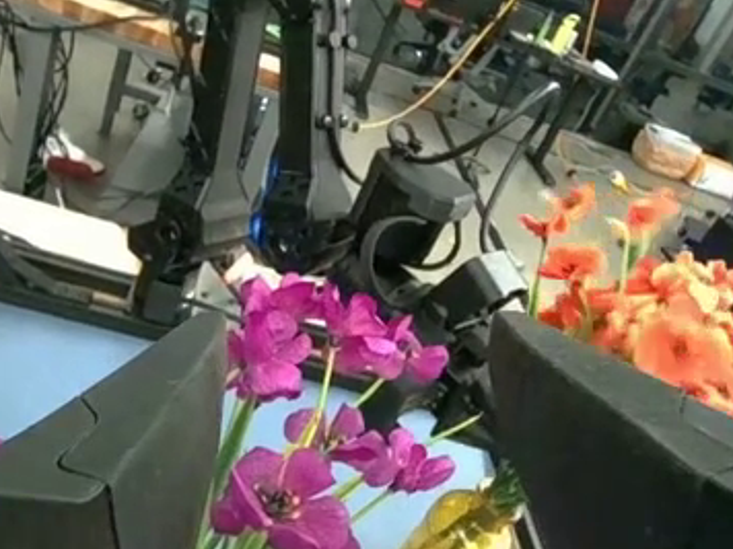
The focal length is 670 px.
Prompt: Could you check if the purple flowers located at (363,344) is closer to the camera than 300 mm?
Response: yes

Prompt: closer one? the spot at pixel (517,286) / the spot at pixel (145,476)
Response: the spot at pixel (145,476)

Prompt: Depth of the spot at pixel (15,367) from the viewer? A rough figure will do.
Response: 552 mm

Prompt: Determine the distance from the spot at pixel (330,93) to the purple flowers located at (363,344). A rough figure will do.
Response: 322 mm

Prompt: Checking: how far is the spot at pixel (433,330) from my camera right now? A rough figure will do.
Response: 452 mm

Prompt: What's the camera depth reading for the spot at pixel (330,93)? A rough figure will do.
Response: 500 mm

Prompt: Estimate how far from the lens the spot at pixel (62,399) is. A rough figure will do.
Response: 548 mm

Prompt: Camera-to-spot at pixel (248,105) range? A rough figure will do.
Response: 556 mm

